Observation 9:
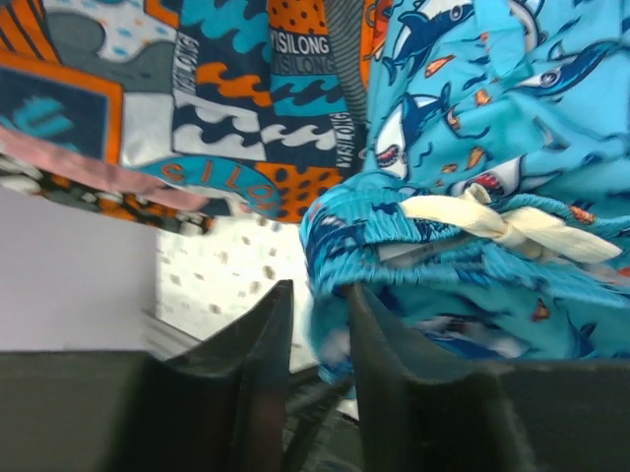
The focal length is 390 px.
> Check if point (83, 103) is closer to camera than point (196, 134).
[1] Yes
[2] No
1
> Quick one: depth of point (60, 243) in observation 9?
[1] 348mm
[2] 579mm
2
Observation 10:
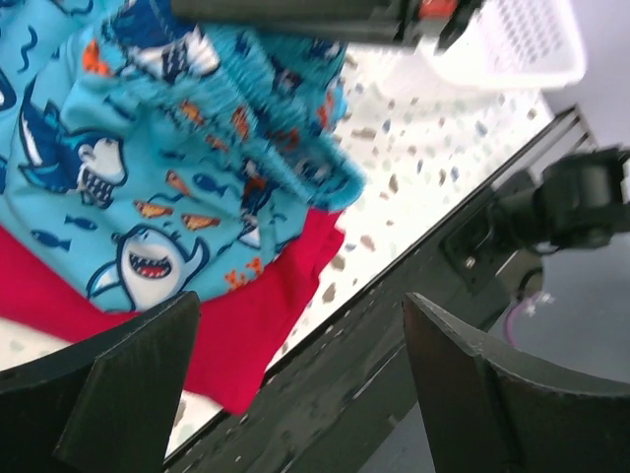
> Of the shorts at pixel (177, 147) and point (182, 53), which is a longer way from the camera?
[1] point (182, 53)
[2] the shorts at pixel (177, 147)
2
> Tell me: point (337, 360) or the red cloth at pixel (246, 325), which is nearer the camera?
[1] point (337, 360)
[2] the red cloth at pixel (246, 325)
2
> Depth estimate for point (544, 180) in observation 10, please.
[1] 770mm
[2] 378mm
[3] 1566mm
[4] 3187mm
2
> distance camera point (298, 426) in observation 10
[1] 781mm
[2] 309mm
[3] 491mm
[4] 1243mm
2
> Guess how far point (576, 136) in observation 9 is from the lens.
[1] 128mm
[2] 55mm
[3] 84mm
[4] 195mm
4
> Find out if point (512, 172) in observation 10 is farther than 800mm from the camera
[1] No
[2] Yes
1
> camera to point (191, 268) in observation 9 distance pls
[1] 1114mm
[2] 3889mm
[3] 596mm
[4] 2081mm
3
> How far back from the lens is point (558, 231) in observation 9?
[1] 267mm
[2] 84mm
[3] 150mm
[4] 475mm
3
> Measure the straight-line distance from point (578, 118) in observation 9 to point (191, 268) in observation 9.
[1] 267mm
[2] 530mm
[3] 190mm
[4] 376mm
2
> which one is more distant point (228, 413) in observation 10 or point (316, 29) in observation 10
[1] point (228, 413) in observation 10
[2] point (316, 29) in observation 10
1
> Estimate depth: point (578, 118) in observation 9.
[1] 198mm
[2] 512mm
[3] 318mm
1
